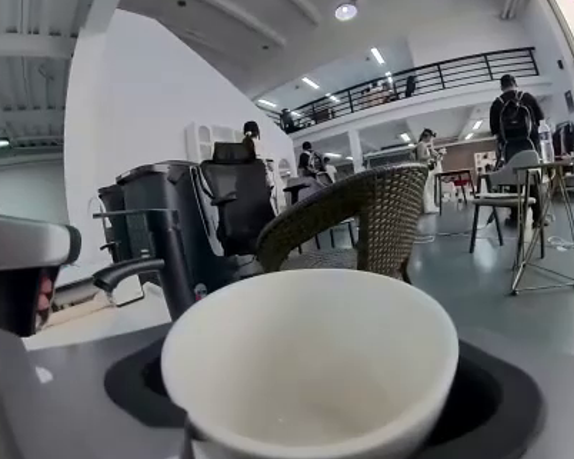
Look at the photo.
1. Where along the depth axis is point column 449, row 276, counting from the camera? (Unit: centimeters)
The depth is 113.8 centimeters.
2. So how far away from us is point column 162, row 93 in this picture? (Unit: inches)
Depth: 95.4 inches.
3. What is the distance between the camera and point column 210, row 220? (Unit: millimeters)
Roughly 1722 millimeters.
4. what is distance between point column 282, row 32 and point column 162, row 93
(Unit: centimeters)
They're about 536.5 centimeters apart.
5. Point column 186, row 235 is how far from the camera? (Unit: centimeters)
Estimated at 149.6 centimeters.
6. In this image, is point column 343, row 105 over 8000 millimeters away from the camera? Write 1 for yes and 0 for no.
0
